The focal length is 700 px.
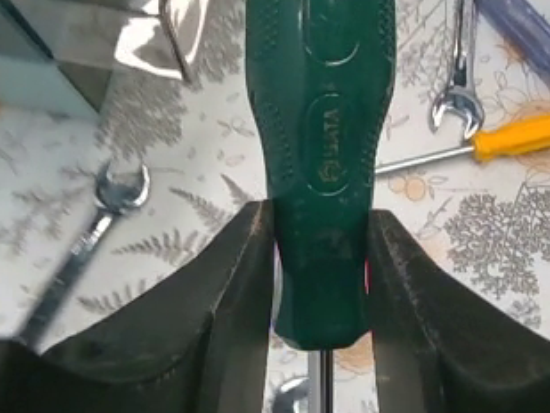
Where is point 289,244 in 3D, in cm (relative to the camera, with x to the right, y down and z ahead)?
(0.3, 0.8, 14.5)

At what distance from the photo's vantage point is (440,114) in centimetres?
37.6

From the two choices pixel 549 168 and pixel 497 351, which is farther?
pixel 549 168

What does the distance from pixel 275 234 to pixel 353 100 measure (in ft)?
0.107

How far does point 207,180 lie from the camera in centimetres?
37.5

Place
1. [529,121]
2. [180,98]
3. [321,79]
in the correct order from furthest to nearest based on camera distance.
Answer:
[180,98], [529,121], [321,79]

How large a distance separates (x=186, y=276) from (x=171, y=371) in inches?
1.54

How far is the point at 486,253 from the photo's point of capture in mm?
364

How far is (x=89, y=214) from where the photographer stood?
0.374 meters

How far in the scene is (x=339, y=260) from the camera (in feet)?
0.475

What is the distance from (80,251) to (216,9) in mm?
151

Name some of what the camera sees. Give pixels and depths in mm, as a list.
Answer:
- dark green plastic-handled screwdriver (319, 95): 134 mm

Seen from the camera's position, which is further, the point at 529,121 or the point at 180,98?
the point at 180,98

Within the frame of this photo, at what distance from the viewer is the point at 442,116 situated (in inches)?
14.84

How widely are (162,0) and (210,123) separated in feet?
0.501

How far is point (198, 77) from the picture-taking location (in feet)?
1.265

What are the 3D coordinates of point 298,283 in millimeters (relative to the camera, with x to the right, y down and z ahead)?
(5, 16, 146)

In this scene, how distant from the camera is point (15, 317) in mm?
366
